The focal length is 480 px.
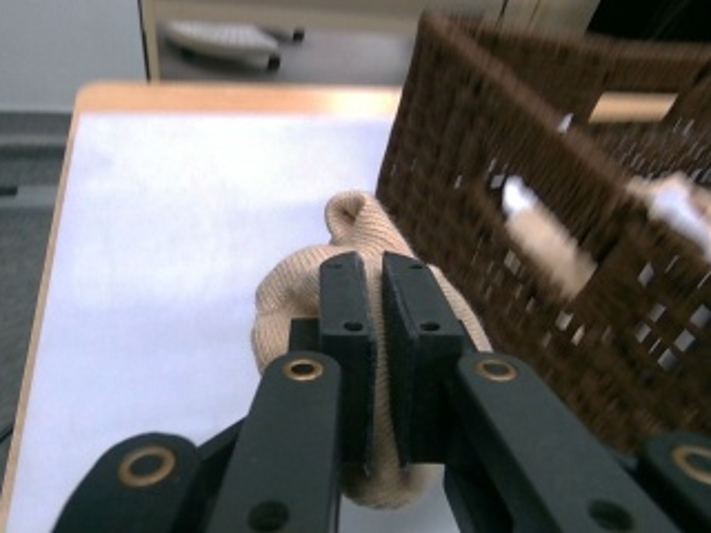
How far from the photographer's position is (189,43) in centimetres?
177.3

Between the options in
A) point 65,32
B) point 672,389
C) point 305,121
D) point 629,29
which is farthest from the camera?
point 629,29

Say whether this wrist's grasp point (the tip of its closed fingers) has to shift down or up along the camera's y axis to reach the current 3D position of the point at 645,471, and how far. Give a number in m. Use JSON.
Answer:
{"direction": "down", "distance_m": 0.017}

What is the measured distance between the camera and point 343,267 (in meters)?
0.106

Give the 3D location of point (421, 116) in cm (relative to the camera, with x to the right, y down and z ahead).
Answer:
(3.7, -8.6, 27.8)

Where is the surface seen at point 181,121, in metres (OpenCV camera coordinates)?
(-0.139, -0.116, 0.375)

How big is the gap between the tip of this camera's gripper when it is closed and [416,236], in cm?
18.6

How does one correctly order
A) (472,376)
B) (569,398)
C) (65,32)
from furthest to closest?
(65,32)
(569,398)
(472,376)

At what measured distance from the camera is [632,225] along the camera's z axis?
0.532 feet

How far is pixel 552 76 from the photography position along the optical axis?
0.321 meters

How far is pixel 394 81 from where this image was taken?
2.025 m

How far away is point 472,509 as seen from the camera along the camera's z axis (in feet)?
0.230

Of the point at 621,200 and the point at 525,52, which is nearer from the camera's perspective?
the point at 621,200

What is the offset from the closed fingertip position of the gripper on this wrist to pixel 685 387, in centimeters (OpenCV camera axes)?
(10.1, 3.0, 4.2)

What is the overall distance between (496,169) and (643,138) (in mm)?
225

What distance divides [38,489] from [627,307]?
8.78 inches

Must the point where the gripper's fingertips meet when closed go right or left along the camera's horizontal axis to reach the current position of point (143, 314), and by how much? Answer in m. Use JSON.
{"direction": "left", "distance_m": 0.109}

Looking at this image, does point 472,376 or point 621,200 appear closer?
point 472,376

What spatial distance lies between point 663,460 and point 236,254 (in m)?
0.249

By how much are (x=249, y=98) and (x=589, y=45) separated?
280 mm

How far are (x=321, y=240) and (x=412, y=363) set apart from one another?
0.231 metres

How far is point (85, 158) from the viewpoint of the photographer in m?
0.319

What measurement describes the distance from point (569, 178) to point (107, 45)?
1.413 meters

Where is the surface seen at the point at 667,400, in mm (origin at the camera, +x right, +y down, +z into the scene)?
(100, 43, 162)

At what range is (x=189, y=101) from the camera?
0.421 m

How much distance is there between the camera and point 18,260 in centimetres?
102.3
